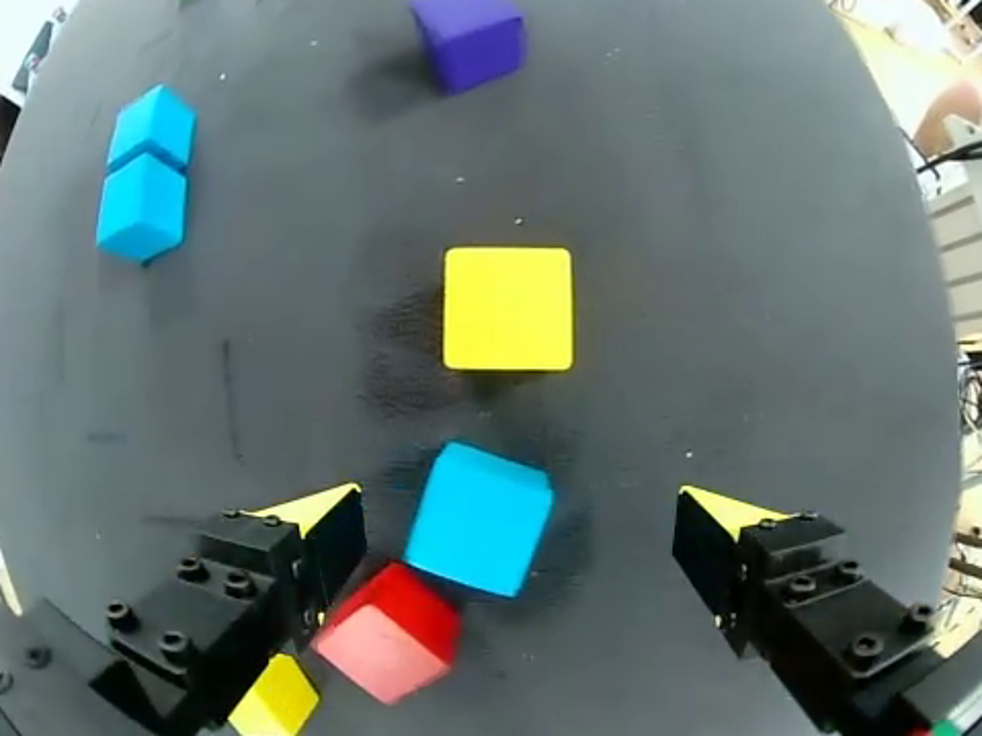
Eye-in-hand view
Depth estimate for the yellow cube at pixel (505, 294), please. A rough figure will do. 10 centimeters
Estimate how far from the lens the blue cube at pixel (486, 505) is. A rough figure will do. 10 centimeters
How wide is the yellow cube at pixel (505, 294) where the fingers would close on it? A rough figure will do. 3 centimeters
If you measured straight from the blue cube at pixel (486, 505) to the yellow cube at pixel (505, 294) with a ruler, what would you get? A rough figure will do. 5 centimeters
